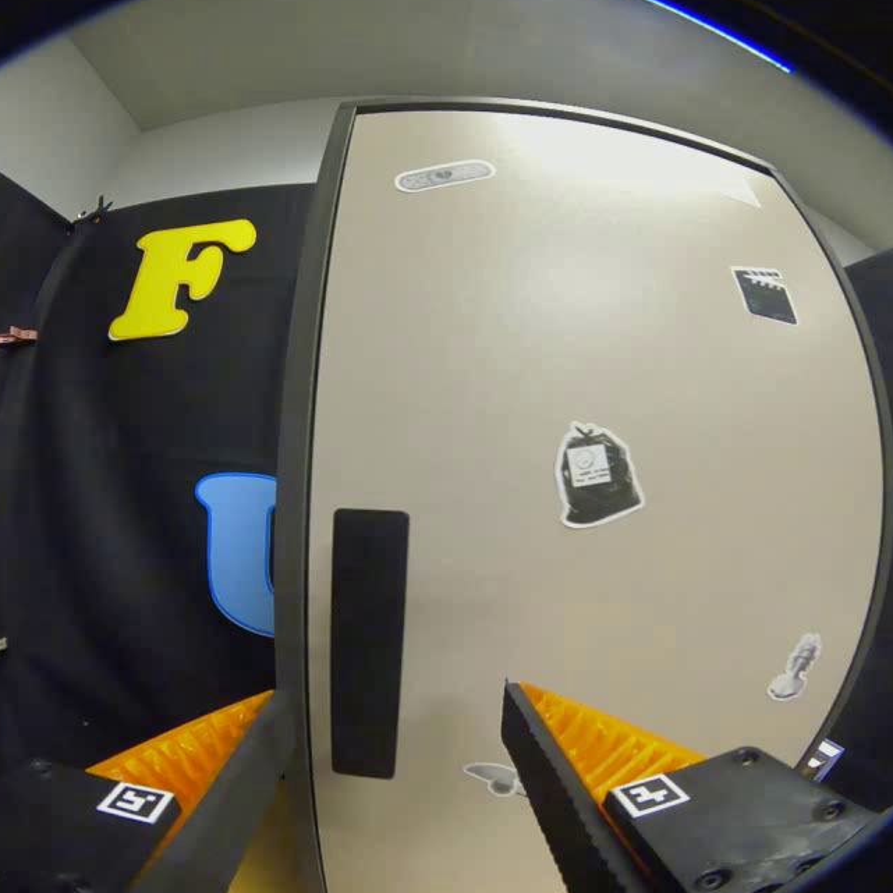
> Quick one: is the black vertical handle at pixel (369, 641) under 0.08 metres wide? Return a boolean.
true
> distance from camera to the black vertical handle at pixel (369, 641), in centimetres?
The camera is 18.8 centimetres from the black vertical handle at pixel (369, 641).
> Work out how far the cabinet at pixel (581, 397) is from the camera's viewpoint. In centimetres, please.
Close to 18.1 centimetres.
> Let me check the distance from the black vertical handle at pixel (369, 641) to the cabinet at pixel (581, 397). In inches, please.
About 6.1 inches.
